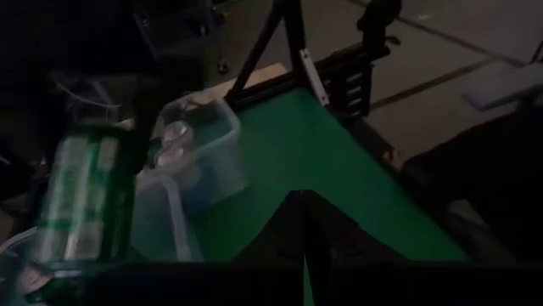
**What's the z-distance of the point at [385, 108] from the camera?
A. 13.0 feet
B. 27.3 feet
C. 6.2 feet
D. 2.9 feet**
C

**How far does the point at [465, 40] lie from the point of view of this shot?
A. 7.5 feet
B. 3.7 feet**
A

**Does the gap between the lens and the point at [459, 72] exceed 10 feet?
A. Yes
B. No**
B

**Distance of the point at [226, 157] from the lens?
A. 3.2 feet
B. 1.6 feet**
B

